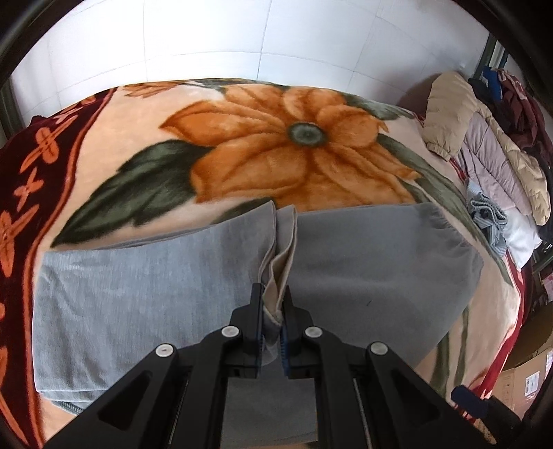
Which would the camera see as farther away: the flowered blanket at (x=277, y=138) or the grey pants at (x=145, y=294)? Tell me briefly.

Looks like the flowered blanket.

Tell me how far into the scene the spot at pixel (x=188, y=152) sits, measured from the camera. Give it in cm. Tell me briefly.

About 29.5 centimeters.

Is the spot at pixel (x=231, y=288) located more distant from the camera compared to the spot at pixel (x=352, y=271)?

Nope

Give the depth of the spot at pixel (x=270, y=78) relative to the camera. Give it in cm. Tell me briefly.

It's roughly 52.1 centimeters from the lens.

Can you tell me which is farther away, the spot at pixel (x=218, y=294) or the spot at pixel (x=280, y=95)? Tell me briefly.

I'd go with the spot at pixel (x=280, y=95).

